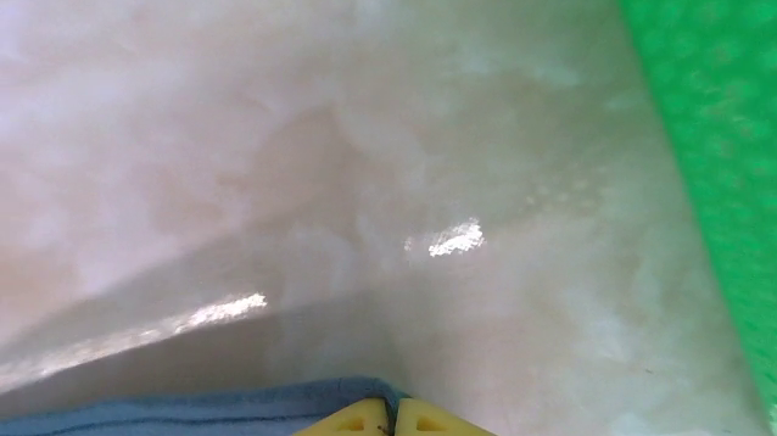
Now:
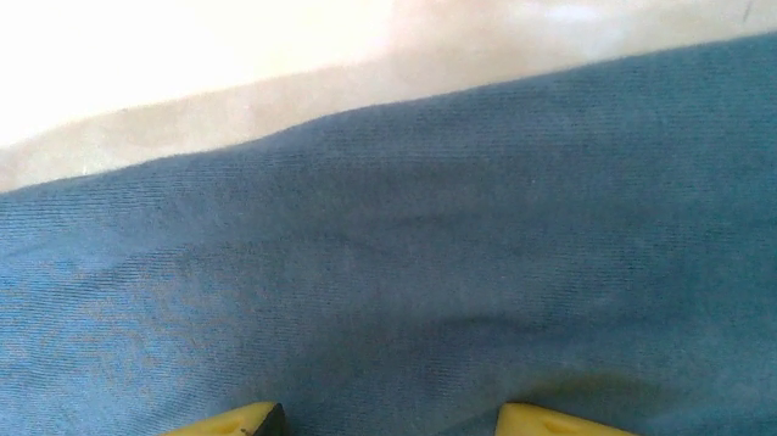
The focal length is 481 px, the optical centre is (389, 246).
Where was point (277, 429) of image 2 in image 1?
on the gripper
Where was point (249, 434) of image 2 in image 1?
on the gripper
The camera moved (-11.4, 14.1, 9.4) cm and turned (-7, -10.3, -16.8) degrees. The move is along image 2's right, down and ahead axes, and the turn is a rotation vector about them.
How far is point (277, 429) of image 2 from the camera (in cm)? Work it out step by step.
Same point in image 1: it moves with the camera, so can't triangulate
Estimated depth ≈ 8.8 cm
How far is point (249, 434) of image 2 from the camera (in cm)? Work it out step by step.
Same point in image 1: it moves with the camera, so can't triangulate
Estimated depth ≈ 7.7 cm
